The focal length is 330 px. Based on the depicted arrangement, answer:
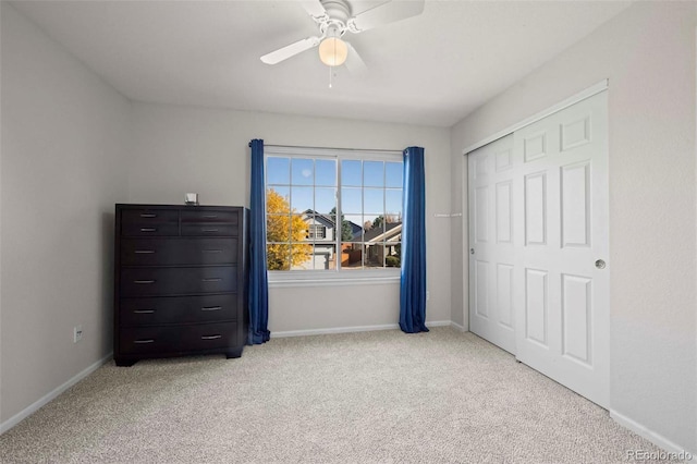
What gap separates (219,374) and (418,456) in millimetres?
1736

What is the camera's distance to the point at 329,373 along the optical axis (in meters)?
2.70

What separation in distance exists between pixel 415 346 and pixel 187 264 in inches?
91.8

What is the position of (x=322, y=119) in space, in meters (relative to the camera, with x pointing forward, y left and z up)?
(3.74, 0.29, 1.30)

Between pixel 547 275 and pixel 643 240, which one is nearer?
pixel 643 240

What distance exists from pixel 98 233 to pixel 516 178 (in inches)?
147

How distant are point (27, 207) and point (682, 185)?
375cm

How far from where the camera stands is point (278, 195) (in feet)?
12.3

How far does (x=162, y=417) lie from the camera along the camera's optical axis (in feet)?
6.64

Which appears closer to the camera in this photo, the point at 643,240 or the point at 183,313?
the point at 643,240

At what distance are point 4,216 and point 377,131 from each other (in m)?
3.27

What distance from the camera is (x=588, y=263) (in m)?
2.24

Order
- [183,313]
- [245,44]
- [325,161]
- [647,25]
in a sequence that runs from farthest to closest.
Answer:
1. [325,161]
2. [183,313]
3. [245,44]
4. [647,25]

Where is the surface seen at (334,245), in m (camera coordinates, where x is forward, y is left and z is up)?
(3.85, 0.16, -0.16)

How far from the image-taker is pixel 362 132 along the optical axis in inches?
151

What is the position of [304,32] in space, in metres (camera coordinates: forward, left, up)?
(2.18, 0.30, 1.34)

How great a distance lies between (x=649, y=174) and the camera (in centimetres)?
181

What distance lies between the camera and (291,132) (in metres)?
3.66

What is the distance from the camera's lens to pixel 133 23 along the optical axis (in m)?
2.10

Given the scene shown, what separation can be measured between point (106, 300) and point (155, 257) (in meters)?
0.61

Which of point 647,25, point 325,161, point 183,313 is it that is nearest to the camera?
point 647,25

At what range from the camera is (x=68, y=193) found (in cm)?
243
